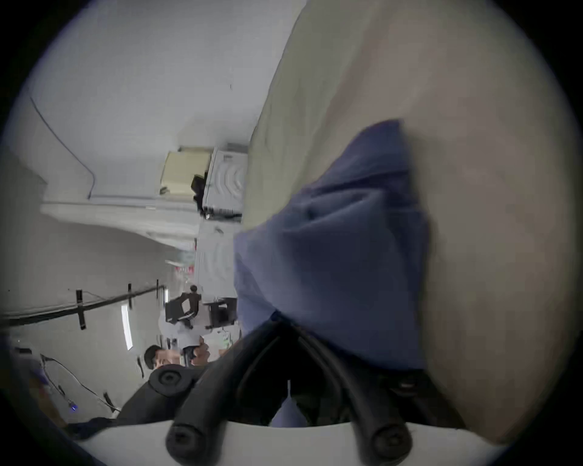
How far is the point at x=167, y=325 from me, looking through this camera? Tell me briefly.
Answer:
0.251 meters from the camera.
Looking at this photo, what's the depth of the point at x=198, y=258? Tell me briefly.
Answer:
Depth: 1.123 meters.
Depth of the point at x=231, y=92 from the viewer? Tell me briefly.
Answer:
Its depth is about 0.875 meters.
So how far away from us is the point at x=209, y=153 in this picture? Tell me briefly.
Answer:
Close to 1.428 meters.
Which has more distance from the camera: the point at x=171, y=160 or the point at x=200, y=99? Tell me briefly.
Answer:
I think the point at x=171, y=160.
What's the z-distance of the point at x=240, y=196 from the camera? Tell me briefly.
Answer:
I'd say 1.304 meters.
dist the point at x=240, y=196 to the point at x=200, y=99? Tell me briefly.
Answer:
About 0.833 meters.
What's the spatial distance between the point at x=209, y=153 and the point at x=198, y=258? Tell me briefly.
Answer:
1.006 meters or so.
